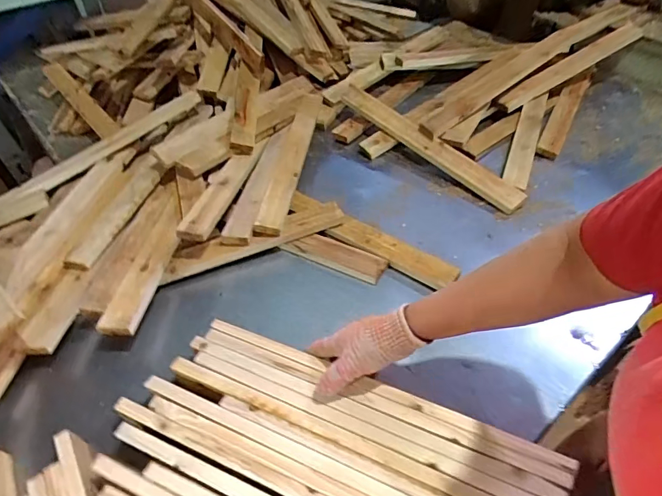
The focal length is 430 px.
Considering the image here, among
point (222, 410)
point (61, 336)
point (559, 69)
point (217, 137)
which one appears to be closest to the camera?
point (222, 410)

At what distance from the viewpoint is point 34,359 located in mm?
651

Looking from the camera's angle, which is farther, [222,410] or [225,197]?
[225,197]

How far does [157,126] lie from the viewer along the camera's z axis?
3.631 ft

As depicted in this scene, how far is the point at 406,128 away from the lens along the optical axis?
102.5 centimetres

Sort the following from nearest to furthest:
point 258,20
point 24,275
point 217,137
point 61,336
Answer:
point 61,336 → point 24,275 → point 217,137 → point 258,20

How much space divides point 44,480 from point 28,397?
0.18 meters

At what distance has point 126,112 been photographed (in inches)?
48.87

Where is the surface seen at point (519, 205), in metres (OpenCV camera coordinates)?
(0.379, -0.086, 0.849)

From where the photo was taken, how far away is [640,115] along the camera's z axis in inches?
43.47

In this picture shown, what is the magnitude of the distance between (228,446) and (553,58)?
1.19 m

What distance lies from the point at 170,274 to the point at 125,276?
72mm

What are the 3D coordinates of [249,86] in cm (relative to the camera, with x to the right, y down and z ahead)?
(-20.8, -41.3, 110.2)

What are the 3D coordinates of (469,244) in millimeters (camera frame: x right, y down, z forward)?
(258, -6, 790)

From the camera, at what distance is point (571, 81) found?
1133 millimetres

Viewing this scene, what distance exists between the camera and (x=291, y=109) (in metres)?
1.13

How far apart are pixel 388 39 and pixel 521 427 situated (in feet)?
4.17

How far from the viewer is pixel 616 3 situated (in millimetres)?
1284

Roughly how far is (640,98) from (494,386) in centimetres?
101.1

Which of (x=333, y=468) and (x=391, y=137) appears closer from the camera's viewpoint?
(x=333, y=468)

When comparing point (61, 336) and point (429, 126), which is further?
point (429, 126)

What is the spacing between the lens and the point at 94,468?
0.51 metres

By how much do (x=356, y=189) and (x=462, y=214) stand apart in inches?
8.99
